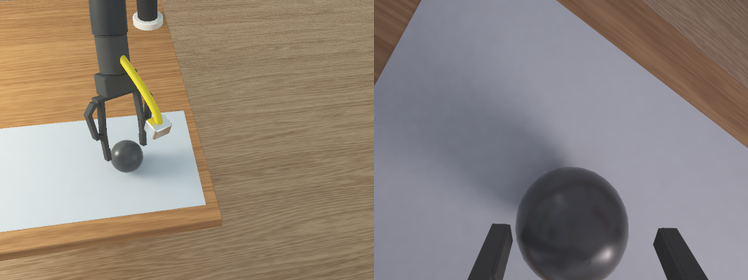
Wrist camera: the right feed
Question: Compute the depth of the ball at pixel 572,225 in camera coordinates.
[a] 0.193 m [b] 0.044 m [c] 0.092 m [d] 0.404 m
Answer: c

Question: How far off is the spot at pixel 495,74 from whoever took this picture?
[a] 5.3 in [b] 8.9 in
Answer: a

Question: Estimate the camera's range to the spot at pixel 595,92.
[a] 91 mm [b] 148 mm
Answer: b

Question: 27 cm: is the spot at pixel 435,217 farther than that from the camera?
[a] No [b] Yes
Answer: a

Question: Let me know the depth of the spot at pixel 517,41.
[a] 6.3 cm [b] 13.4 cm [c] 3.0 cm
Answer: b

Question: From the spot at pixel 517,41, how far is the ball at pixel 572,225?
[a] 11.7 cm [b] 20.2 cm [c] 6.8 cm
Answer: a

